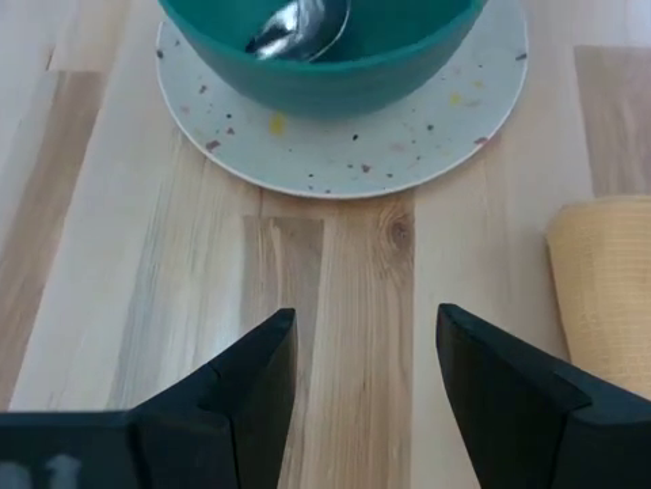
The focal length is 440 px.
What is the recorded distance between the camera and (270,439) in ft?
0.254

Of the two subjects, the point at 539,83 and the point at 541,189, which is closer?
the point at 541,189

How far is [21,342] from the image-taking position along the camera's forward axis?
0.198 m

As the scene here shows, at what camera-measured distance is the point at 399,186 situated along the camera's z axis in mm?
209

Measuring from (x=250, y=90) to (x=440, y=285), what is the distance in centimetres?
12.0

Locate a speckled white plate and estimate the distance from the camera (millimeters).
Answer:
(334,150), 229 millimeters

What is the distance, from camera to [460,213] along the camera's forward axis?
8.38 inches

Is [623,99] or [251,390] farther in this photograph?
[623,99]

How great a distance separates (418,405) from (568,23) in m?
0.230

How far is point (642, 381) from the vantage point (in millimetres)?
158

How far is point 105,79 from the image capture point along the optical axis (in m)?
0.249

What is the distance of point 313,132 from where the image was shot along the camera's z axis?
23.3 centimetres

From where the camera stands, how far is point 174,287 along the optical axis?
0.672ft

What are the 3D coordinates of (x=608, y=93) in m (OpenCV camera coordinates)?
(0.152, -0.081, 0.235)

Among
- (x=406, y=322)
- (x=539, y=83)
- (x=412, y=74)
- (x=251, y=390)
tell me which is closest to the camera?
(x=251, y=390)

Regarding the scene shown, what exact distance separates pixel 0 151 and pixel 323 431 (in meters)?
0.222

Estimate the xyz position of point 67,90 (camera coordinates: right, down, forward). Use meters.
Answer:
(-0.146, -0.087, 0.247)

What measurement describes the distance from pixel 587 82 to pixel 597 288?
0.423 feet
